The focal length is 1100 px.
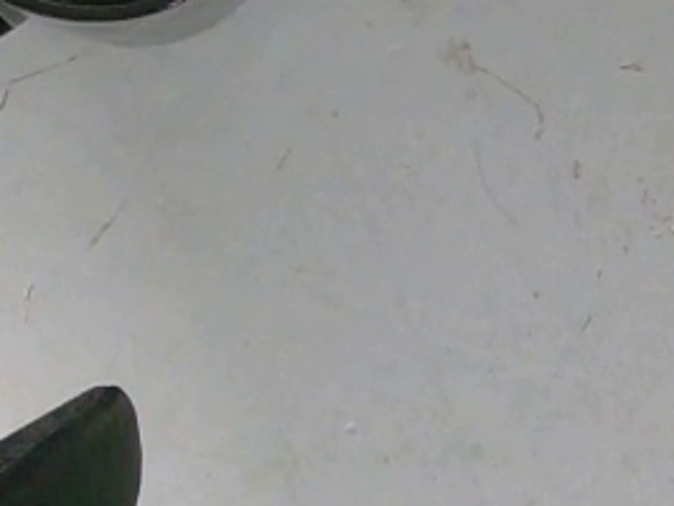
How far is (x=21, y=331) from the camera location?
344 mm

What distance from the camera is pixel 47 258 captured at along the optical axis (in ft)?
1.123

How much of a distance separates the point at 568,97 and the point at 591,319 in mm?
72

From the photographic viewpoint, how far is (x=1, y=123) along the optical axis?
33.9 centimetres

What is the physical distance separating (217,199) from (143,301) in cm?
3.9

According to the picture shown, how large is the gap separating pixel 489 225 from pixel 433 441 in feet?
0.238

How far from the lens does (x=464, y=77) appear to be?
1.132ft

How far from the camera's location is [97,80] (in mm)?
339

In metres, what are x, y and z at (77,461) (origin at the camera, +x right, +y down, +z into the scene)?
(-0.030, 0.025, 0.131)

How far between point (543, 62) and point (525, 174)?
36 mm

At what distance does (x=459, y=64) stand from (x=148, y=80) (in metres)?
0.095

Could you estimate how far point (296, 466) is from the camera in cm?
35.1

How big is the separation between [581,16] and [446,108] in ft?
0.172

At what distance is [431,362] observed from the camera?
35.1 centimetres

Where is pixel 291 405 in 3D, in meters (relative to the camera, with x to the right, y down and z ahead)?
(-0.014, 0.049, 0.350)

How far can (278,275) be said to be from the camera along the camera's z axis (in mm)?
346

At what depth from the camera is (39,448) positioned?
0.408ft

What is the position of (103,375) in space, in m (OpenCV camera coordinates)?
(-0.071, 0.038, 0.346)
